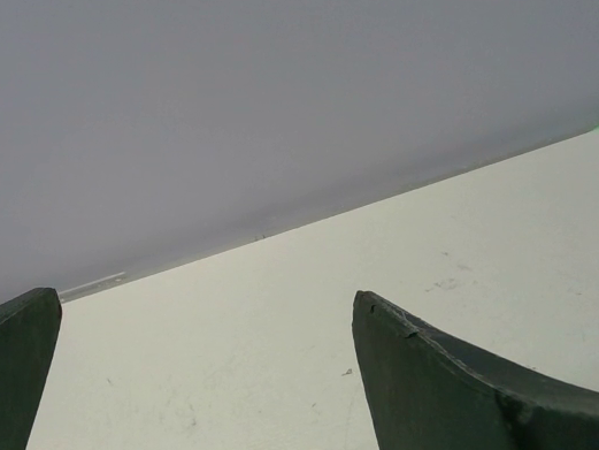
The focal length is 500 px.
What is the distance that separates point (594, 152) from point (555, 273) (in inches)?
10.63

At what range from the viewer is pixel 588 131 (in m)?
0.831

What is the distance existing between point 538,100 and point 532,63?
60mm

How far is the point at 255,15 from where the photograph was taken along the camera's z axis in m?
0.622

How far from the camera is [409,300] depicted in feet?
1.862

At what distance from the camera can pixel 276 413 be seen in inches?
18.58

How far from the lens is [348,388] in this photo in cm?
48.3

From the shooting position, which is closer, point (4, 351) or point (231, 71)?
point (4, 351)

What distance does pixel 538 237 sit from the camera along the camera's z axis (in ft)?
2.021

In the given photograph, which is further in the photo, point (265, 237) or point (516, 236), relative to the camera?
point (265, 237)

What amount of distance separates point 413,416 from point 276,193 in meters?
0.661

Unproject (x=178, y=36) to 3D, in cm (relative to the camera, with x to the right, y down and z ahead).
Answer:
(-15.0, -23.4, 60.8)

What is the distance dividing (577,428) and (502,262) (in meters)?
0.566

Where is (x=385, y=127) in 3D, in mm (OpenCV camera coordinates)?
(120, -140, 750)

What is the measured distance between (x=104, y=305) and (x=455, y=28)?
2.004 feet

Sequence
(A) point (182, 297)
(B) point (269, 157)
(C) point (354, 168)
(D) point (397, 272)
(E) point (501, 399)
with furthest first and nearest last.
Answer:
(C) point (354, 168), (B) point (269, 157), (A) point (182, 297), (D) point (397, 272), (E) point (501, 399)

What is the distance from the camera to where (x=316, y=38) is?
65.8 centimetres

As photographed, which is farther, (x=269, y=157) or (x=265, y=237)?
(x=265, y=237)

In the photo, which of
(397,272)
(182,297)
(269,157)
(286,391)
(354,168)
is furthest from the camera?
(354,168)

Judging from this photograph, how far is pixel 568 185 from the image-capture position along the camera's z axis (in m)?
0.691

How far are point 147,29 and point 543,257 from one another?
0.526 meters

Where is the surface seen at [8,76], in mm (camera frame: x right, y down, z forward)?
(-359, -185, 572)

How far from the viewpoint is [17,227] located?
2.201 feet
